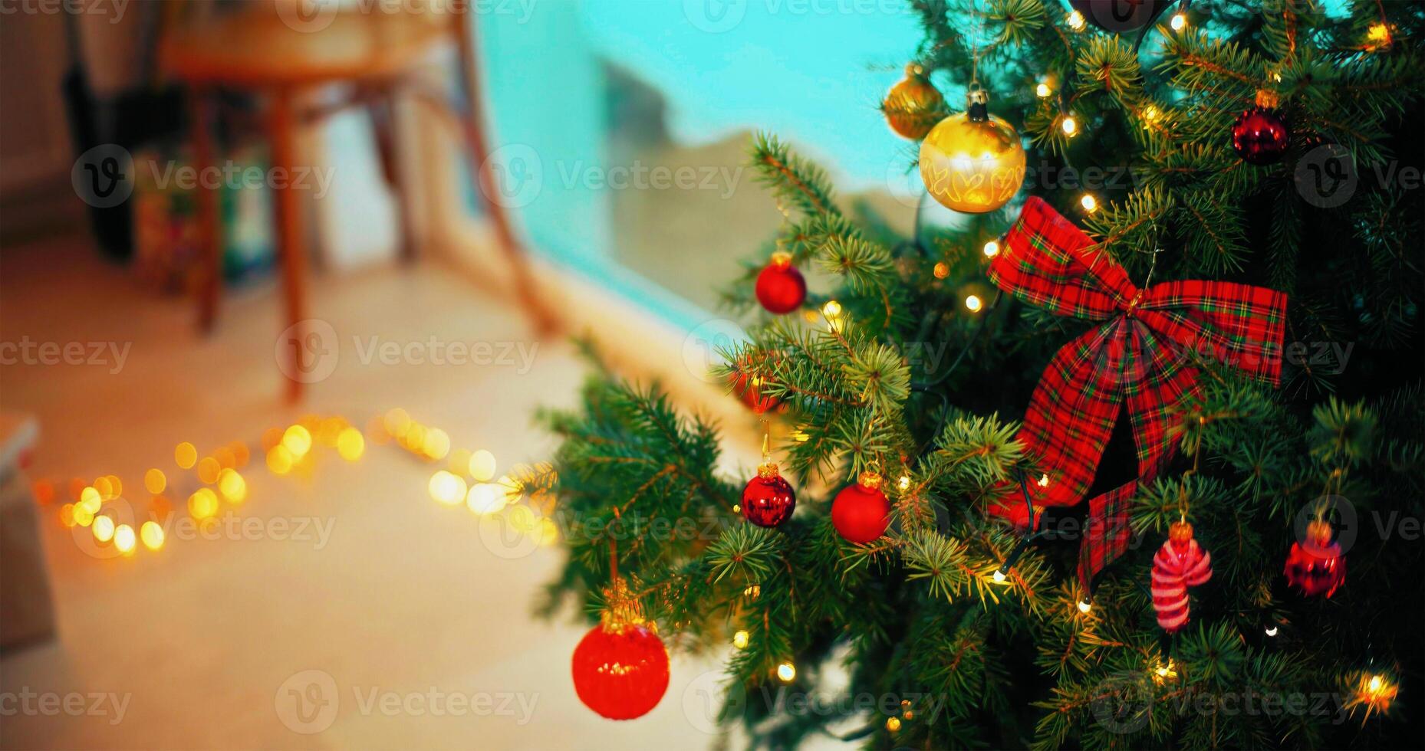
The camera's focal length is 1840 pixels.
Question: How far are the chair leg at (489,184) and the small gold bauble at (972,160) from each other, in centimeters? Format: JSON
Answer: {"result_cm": 119.4}

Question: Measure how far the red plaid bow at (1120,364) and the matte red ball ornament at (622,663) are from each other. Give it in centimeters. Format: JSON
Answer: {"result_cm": 34.6}

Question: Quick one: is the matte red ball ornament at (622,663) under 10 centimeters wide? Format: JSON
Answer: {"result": true}

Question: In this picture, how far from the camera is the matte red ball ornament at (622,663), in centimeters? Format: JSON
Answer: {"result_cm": 111.7}

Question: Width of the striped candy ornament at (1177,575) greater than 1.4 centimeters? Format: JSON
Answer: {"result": true}

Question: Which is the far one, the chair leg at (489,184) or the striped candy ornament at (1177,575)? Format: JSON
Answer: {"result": "chair leg"}

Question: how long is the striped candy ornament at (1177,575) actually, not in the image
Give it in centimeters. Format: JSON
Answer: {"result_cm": 5.9}

